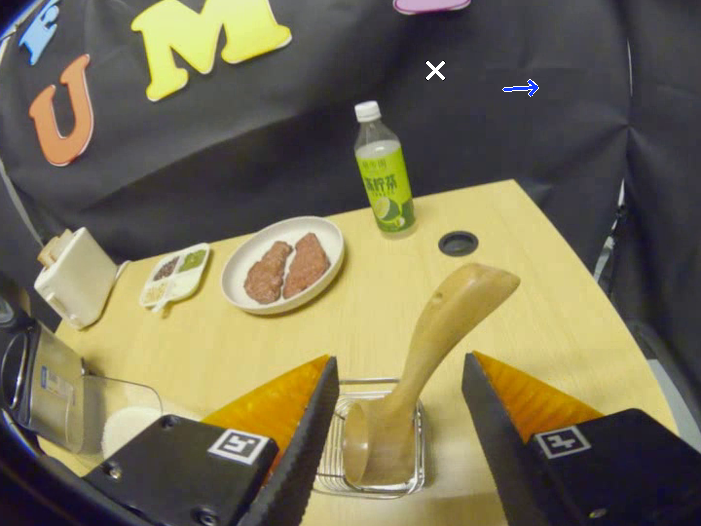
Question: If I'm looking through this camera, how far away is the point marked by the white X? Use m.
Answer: The distance from the camera to the point marked by the white X is 0.494 m.

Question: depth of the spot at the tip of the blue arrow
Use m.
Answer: In camera coordinates, the spot at the tip of the blue arrow has a depth of 0.479 m.

